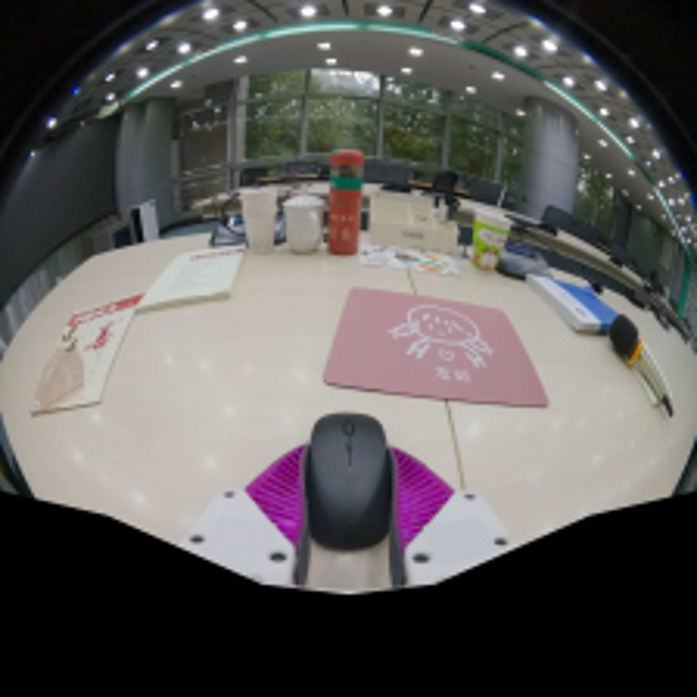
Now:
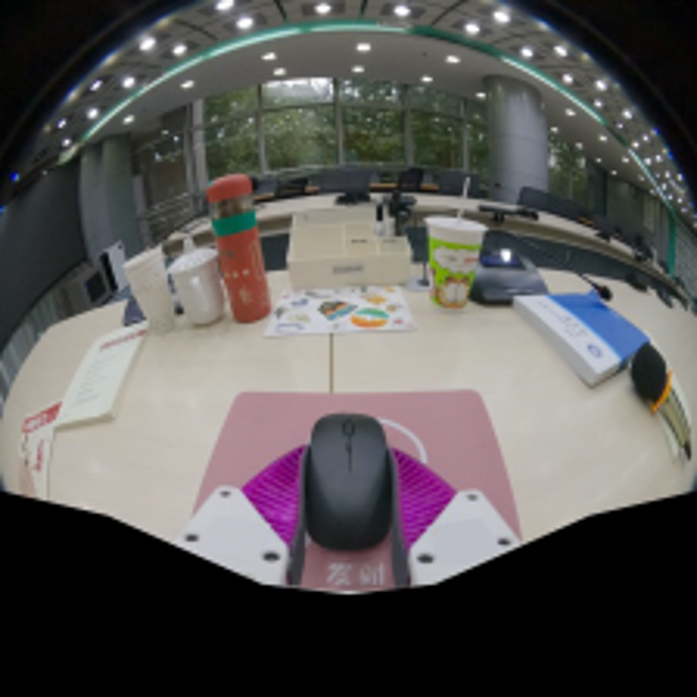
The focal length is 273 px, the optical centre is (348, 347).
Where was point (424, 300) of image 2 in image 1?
[466, 264]
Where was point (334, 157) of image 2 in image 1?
[370, 149]
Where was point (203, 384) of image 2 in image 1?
[319, 282]
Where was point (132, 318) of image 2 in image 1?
[222, 242]
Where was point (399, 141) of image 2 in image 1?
[435, 143]
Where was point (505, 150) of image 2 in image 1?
[535, 168]
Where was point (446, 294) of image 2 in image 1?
[482, 259]
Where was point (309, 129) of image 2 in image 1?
[347, 119]
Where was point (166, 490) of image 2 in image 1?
[303, 333]
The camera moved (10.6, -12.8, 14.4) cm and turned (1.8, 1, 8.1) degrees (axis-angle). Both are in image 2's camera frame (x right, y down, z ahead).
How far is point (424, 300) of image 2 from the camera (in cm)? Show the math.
Same point in image 1: (466, 264)
Lens distortion: too large to triangulate
Estimated depth ≈ 43.0 cm
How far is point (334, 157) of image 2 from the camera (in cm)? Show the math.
Same point in image 1: (370, 149)
Lens distortion: too large to triangulate
Estimated depth ≈ 391.6 cm
